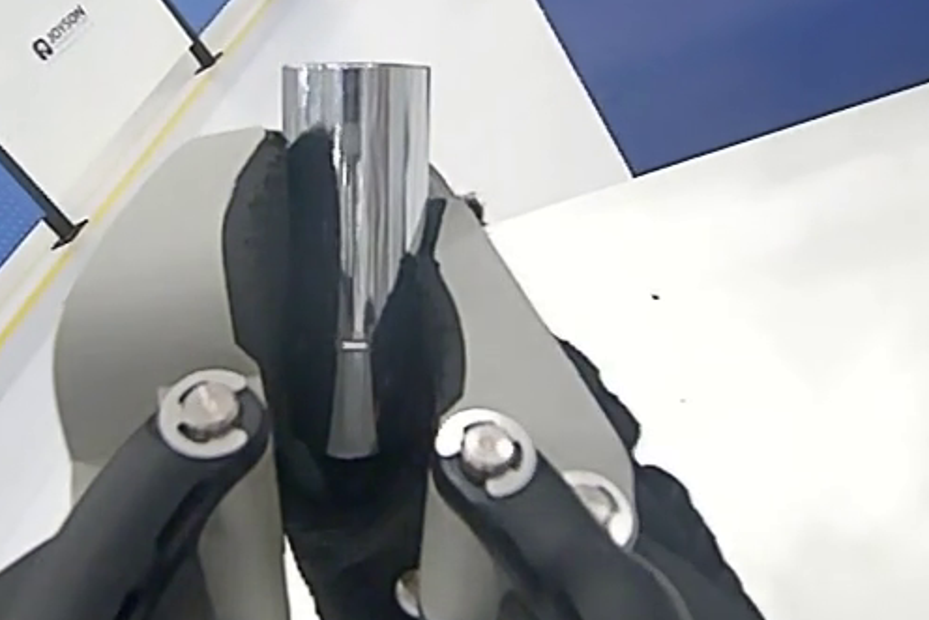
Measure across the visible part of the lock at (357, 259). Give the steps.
True span ≈ 5.0 cm
Opposite edges: (354, 61), (361, 455)
Span in the image = √((361 - 354)² + (455 - 61)²) = 394 px
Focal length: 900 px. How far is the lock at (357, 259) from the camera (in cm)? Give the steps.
Depth = focal length × true span / span in the image = 900 × 5.0 / 394 = 11.4 cm
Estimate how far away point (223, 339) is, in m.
0.10
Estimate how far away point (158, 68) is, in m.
4.54
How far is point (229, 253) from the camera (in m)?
0.11
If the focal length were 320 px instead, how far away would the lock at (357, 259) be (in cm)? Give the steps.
Depth = focal length × true span / span in the image = 320 × 5.0 / 394 = 4.1 cm
